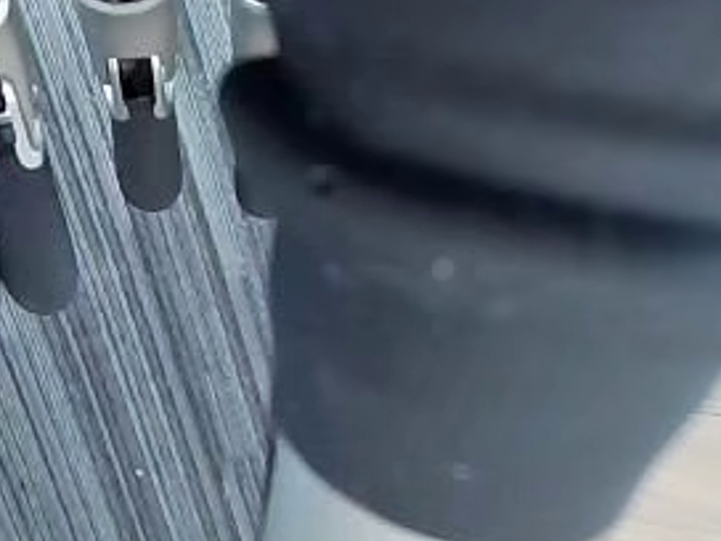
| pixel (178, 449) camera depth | 63.4 cm |
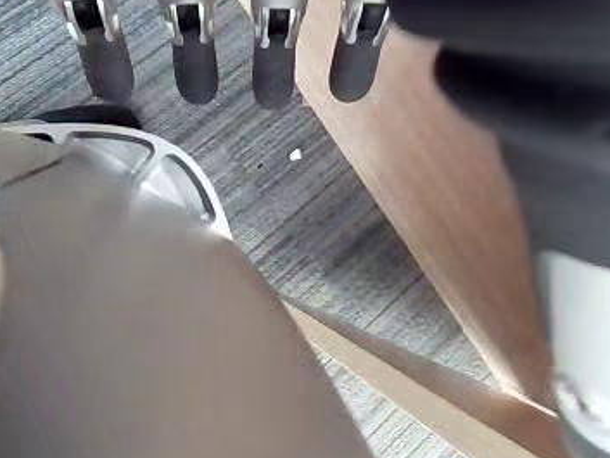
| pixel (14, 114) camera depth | 51.1 cm |
